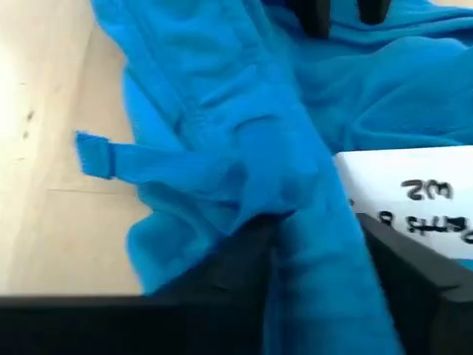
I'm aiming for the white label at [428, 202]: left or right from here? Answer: Right
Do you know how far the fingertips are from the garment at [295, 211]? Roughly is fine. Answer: 2 cm
